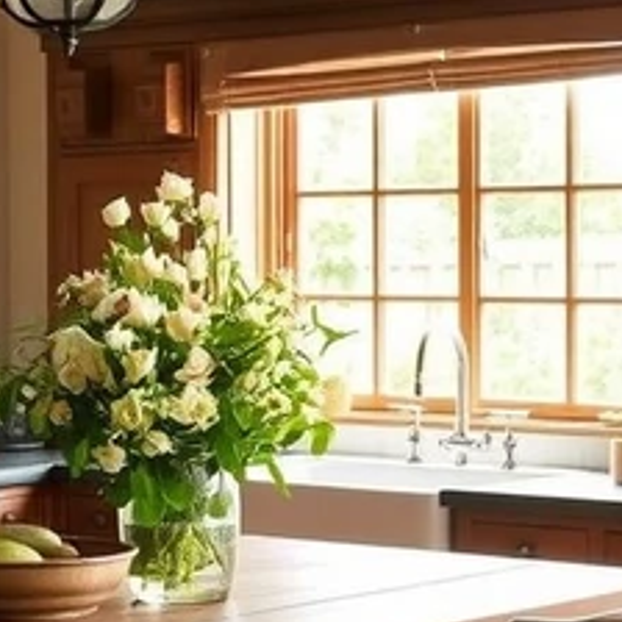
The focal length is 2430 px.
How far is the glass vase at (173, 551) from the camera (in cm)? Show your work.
Opposite edges: (209, 477), (208, 603)
Physical size ≈ 19.4 cm
Apparent size = √((209 − 208)² + (603 − 477)²) = 126 px
Depth = focal length × physical size ÷ apparent size = 2430 × 19.4 ÷ 126 = 374.1 cm
